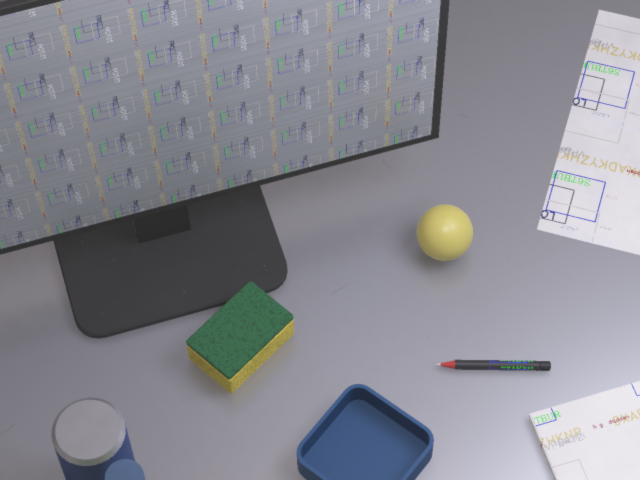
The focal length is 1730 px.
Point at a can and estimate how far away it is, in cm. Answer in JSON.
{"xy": [90, 438], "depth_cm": 153.2}
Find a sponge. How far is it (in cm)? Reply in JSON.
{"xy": [240, 337], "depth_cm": 167.7}
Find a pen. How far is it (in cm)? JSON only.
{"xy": [497, 365], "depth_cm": 168.9}
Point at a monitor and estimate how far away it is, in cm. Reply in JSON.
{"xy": [193, 134], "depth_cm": 161.4}
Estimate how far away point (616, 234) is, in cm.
177.3
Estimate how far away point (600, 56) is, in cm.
188.9
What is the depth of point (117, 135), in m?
1.579
